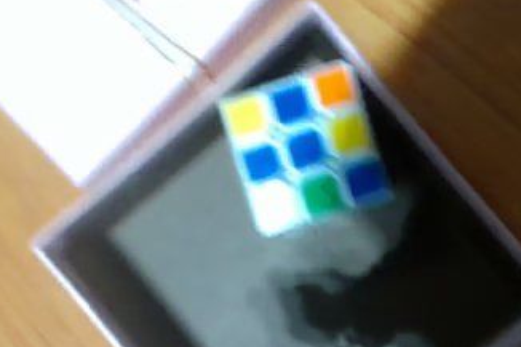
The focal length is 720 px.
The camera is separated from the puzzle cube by 11.3 inches.
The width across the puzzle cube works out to 2.1 inches.
